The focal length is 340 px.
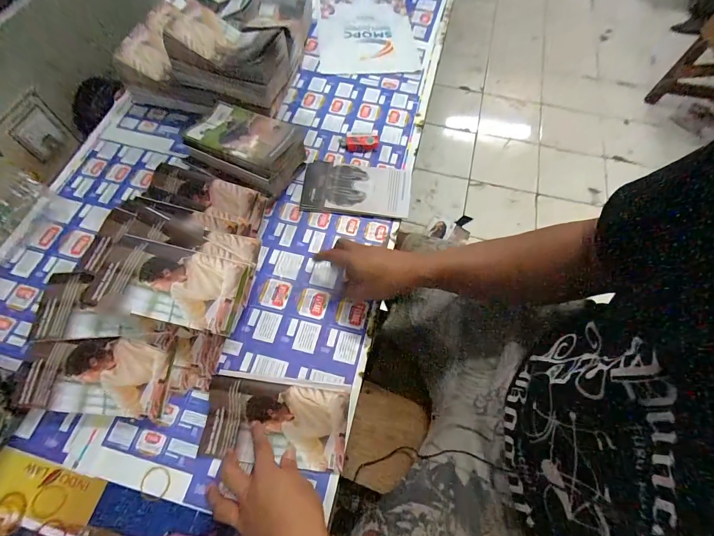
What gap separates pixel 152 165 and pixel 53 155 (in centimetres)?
19.6

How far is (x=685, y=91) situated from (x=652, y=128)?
176 mm

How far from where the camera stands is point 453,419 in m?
0.451

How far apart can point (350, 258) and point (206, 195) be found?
0.258 m

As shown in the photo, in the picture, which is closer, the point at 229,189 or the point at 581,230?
the point at 581,230

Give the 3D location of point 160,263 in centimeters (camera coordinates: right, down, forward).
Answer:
(-26.0, -0.6, 45.1)

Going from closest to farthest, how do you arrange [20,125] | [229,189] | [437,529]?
[437,529]
[229,189]
[20,125]

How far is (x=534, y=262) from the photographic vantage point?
42.5 centimetres

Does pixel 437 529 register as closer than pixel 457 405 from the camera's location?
Yes

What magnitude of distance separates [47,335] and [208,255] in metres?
0.227

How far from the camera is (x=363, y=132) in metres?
0.641

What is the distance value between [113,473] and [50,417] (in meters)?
0.118

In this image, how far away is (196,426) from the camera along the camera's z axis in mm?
427

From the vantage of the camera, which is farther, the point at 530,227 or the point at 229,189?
the point at 530,227

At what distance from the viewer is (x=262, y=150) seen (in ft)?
1.767

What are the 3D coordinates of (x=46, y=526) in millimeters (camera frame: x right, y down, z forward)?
(-346, 288, 380)

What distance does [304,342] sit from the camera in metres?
0.477

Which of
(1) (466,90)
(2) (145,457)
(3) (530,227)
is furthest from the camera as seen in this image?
(1) (466,90)

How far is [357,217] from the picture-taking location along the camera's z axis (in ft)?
1.852

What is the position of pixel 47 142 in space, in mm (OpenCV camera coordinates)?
(-569, -230, 627)

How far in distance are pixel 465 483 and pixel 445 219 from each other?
118.5cm

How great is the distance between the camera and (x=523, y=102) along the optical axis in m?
1.864

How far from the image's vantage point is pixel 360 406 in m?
0.521
